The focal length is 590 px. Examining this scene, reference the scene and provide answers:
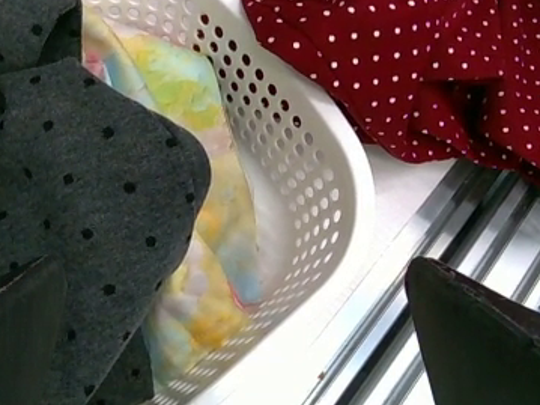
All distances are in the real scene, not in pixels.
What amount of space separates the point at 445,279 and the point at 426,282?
1.3cm

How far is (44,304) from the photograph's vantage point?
131 mm

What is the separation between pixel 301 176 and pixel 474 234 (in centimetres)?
14.1

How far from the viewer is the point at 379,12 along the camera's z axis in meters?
0.290

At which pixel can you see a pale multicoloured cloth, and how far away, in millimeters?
(193, 270), 305 millimeters

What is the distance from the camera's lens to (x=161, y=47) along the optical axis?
338 millimetres

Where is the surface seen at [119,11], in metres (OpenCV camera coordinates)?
(-0.089, -0.113, 0.343)

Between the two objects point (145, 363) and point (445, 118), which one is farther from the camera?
point (445, 118)

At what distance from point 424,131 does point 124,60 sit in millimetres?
188

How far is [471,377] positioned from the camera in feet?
0.370

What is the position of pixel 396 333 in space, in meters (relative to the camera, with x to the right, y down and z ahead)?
(0.078, 0.081, 0.368)

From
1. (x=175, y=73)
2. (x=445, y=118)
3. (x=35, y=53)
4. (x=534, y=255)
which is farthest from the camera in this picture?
(x=534, y=255)

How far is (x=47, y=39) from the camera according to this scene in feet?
0.789

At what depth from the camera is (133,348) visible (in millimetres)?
301

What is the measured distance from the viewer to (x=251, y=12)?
12.03 inches

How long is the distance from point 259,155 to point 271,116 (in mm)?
33

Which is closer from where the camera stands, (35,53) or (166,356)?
(35,53)

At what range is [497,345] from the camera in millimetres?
102

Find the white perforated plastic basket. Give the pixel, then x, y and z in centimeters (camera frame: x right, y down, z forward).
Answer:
(324, 178), at (2.9, -1.3, 31.9)
